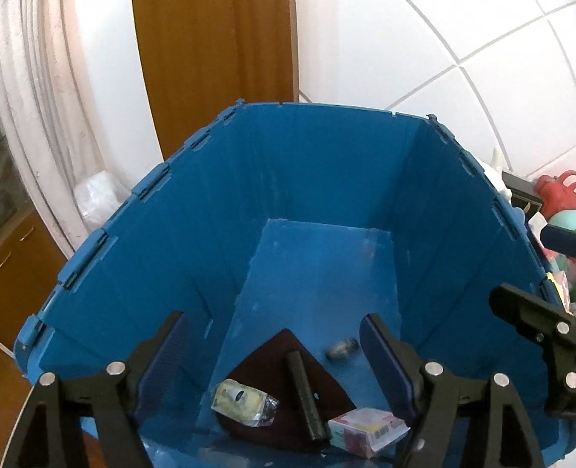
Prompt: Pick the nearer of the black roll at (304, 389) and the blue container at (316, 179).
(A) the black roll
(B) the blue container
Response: (A) the black roll

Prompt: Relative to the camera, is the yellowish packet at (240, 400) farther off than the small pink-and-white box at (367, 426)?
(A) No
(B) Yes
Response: (B) Yes

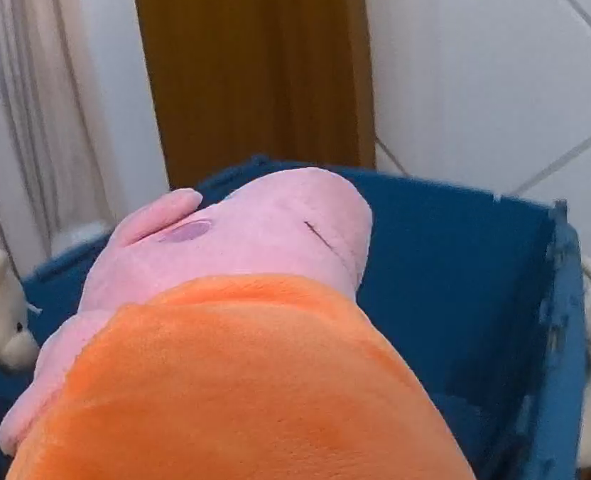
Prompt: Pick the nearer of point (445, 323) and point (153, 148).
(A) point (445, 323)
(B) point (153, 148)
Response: (A) point (445, 323)

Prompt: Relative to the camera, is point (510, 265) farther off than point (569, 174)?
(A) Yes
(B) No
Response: (B) No

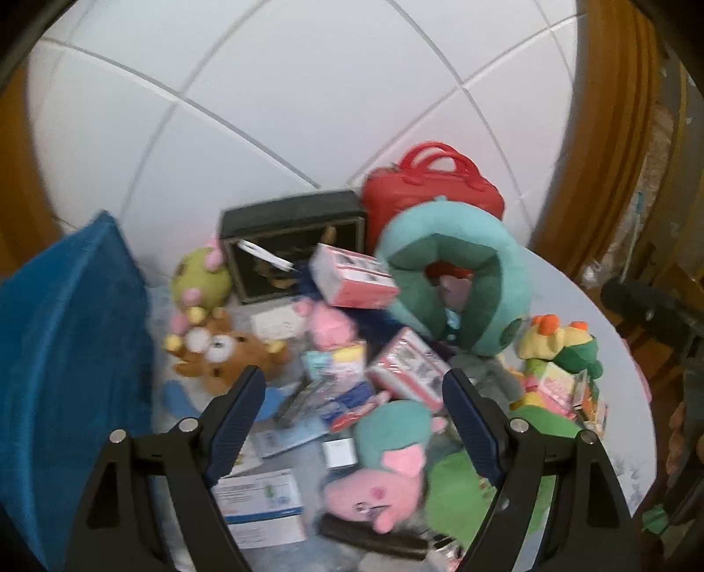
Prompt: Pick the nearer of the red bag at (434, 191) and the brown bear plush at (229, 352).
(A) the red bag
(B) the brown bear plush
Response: (B) the brown bear plush

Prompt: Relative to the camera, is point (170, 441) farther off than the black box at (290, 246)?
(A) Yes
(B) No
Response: (B) No

